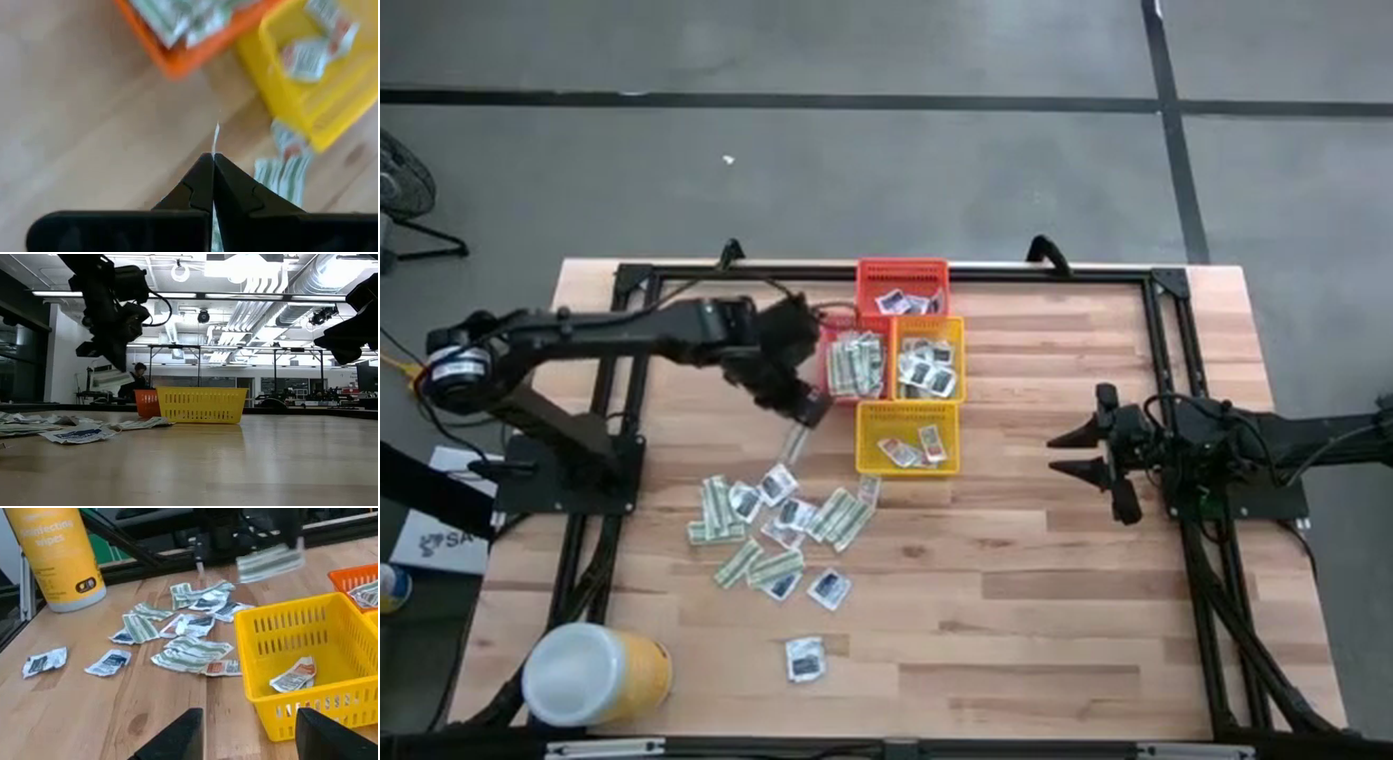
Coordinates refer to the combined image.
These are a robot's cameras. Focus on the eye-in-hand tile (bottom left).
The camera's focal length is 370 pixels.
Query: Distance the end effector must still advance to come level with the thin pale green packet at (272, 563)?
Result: 0.354 meters.
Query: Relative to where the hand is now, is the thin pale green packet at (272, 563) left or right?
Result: Right.
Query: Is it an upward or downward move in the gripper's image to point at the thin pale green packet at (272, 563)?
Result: Up.
